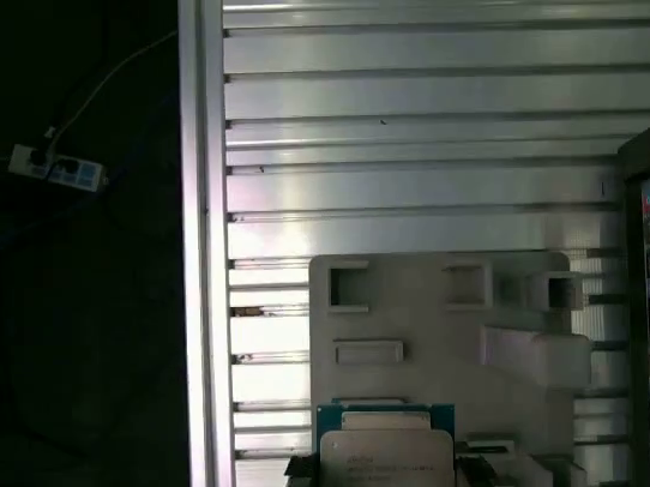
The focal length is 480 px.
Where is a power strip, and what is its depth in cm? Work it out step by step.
Pixel: (86, 176)
Edges: (11, 158), (105, 180)
Span in pixels = √((105 − 11)² + (180 − 158)²) = 97 px
Physical span ≈ 24.5 cm
Depth = focal length × physical span ÷ span in pixels = 480 × 24.5 ÷ 97 = 121.2 cm
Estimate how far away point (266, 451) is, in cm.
39.7
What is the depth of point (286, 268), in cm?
39.9
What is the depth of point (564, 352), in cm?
25.4
